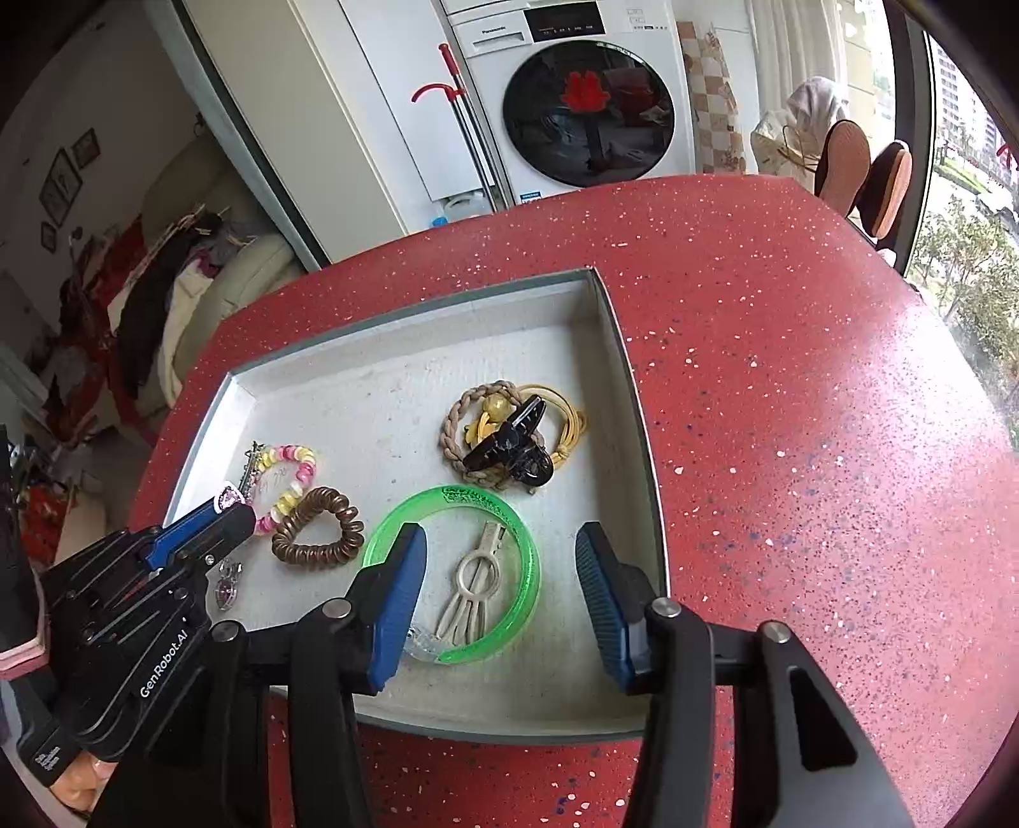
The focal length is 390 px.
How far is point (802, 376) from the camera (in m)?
0.159
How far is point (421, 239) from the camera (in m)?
0.360
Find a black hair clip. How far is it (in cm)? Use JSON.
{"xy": [511, 446], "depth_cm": 15.7}
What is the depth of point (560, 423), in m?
0.185
